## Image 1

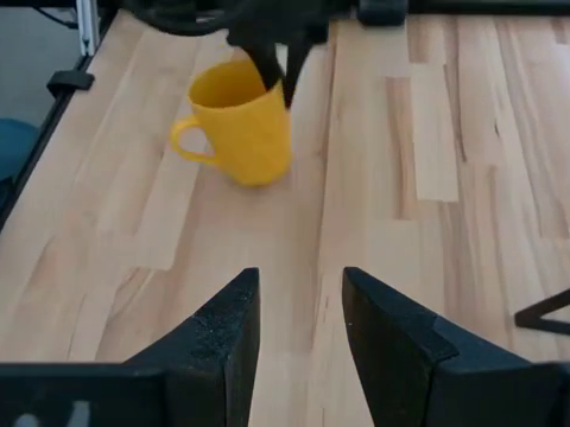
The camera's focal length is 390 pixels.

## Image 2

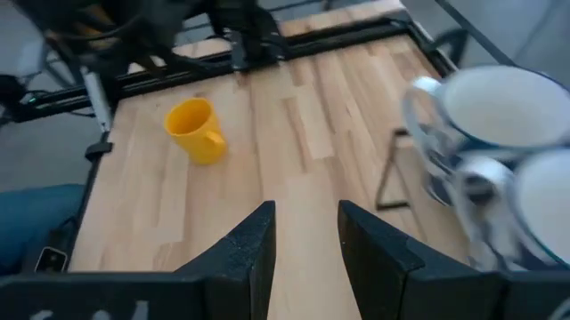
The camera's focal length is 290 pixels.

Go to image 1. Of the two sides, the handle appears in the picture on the left.
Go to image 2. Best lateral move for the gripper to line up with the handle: right.
